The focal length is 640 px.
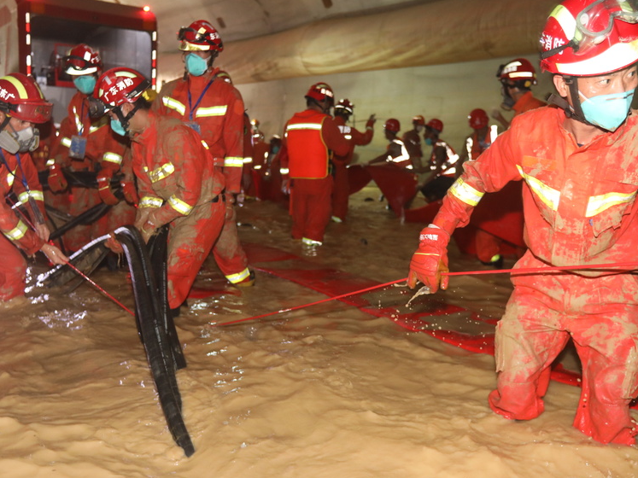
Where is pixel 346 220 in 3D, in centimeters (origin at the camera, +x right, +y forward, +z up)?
(43, 1021, 29)

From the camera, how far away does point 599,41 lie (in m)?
2.46

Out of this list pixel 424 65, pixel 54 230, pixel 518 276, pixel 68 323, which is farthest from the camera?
pixel 424 65

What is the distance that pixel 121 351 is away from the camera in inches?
161

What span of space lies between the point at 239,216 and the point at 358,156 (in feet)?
18.5

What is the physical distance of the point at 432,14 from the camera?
11.5 metres

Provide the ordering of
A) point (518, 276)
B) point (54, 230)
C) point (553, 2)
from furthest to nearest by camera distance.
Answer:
point (553, 2), point (54, 230), point (518, 276)

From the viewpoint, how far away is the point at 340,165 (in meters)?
9.95

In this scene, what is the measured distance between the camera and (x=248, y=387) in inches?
138

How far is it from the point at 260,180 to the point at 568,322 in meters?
10.2

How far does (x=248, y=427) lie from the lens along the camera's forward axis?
10.0 ft

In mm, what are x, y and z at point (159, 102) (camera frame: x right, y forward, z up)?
(-1491, 5932, 1279)

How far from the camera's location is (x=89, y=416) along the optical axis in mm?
3109

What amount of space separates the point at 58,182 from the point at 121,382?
391cm

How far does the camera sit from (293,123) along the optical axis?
26.7ft

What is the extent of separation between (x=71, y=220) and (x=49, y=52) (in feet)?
19.6

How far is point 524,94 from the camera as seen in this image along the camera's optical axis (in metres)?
5.96

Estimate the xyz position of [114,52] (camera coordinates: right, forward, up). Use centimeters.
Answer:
(-349, 1081, 318)

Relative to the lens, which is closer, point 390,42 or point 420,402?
point 420,402

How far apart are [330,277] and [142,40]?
6.61 metres

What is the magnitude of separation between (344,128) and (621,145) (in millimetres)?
7872

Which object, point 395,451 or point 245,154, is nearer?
point 395,451
